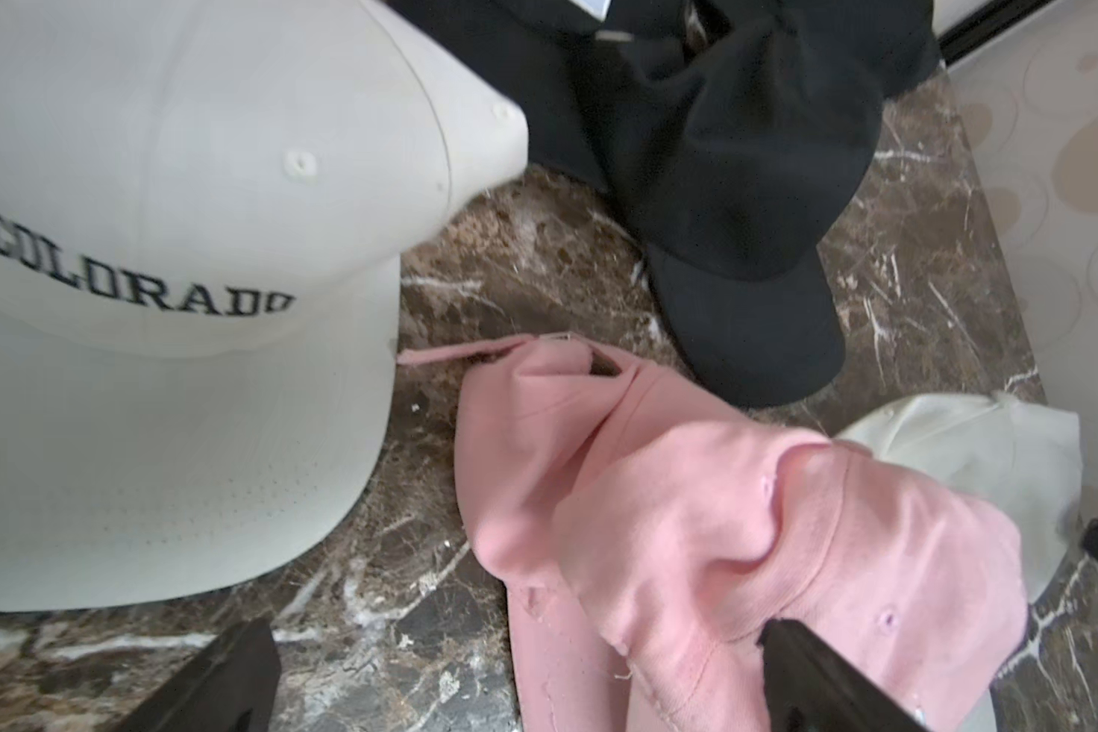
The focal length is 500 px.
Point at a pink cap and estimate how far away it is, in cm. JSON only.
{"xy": [667, 523], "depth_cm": 14.9}
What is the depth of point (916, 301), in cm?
44.7
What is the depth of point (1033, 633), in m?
0.41
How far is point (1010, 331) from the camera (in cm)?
51.8
